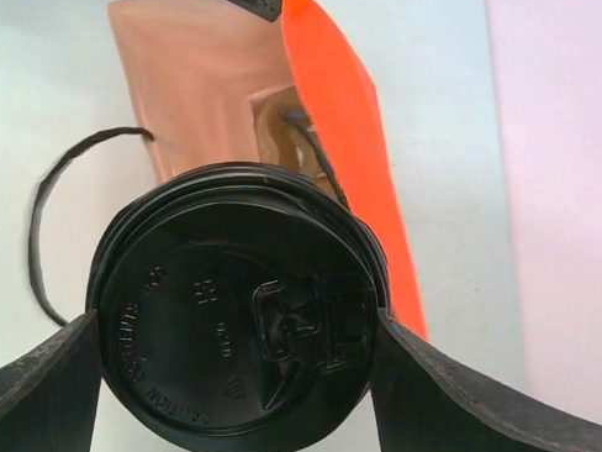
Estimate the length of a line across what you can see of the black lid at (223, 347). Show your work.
Real size ≈ 8.5 cm
Edge pixels: (194, 450), (275, 167)
Size in pixels = √((275 − 194)² + (450 − 167)²) = 294 px
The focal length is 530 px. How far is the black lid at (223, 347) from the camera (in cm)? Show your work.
Depth = focal length × real size ÷ size in pixels = 530 × 8.5 ÷ 294 = 15.3 cm
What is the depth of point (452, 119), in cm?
70.3
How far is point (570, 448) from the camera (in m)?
0.061
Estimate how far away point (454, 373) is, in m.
0.099
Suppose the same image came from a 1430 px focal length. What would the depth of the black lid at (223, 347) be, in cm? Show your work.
Depth = focal length × real size ÷ size in pixels = 1430 × 8.5 ÷ 294 = 41.3 cm
